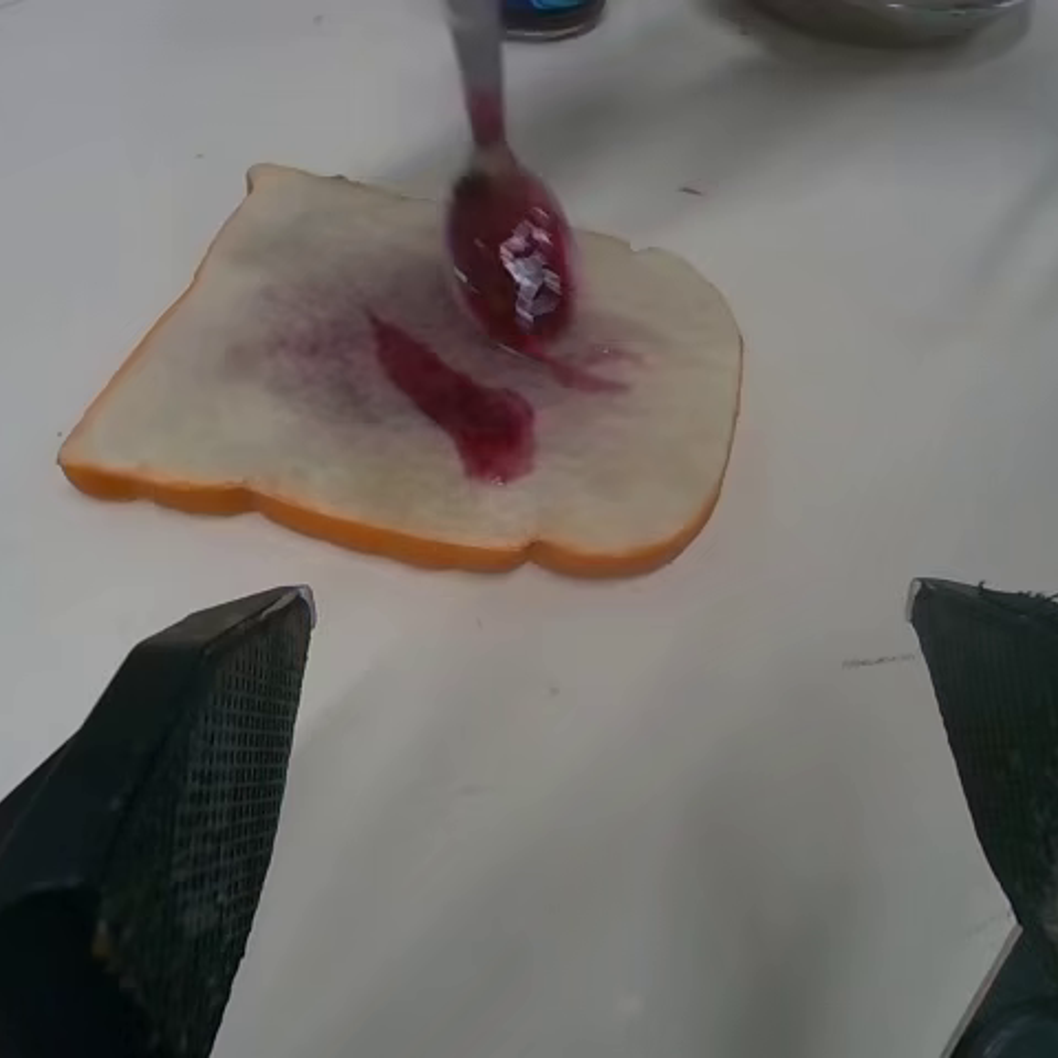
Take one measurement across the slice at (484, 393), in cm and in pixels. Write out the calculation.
True size ≈ 12.6 cm
Endpoints: (157, 324), (729, 445)
Apparent size = √((729 - 157)² + (445 - 324)²) = 585 px
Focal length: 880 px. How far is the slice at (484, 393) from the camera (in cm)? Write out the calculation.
Distance = focal length × true size / apparent size = 880 × 12.6 / 585 = 19.0 cm
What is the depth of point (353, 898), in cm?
13.4
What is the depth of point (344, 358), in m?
0.188
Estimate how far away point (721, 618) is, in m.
0.166
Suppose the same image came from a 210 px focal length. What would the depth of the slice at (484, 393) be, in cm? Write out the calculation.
Distance = focal length × true size / apparent size = 210 × 12.6 / 585 = 4.5 cm
